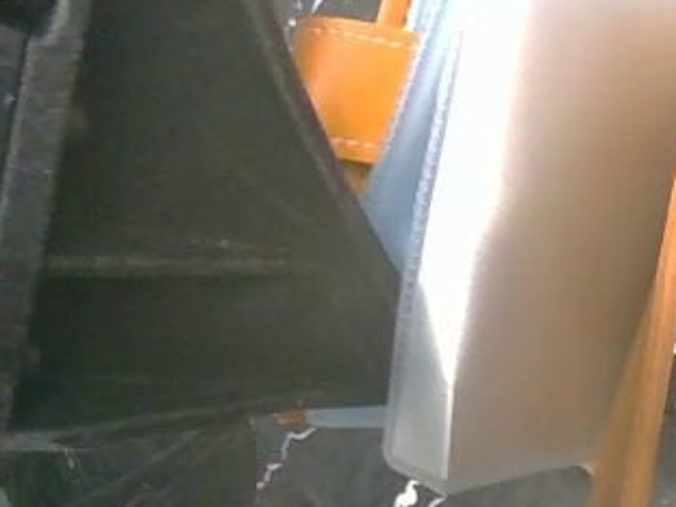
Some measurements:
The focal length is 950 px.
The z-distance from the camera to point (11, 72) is 10.4 cm.
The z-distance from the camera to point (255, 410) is 14.6 cm.
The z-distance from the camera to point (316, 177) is 14.1 cm.
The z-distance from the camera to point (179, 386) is 14.0 cm.
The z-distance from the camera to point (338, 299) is 15.1 cm.
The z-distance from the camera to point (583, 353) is 16.1 cm.
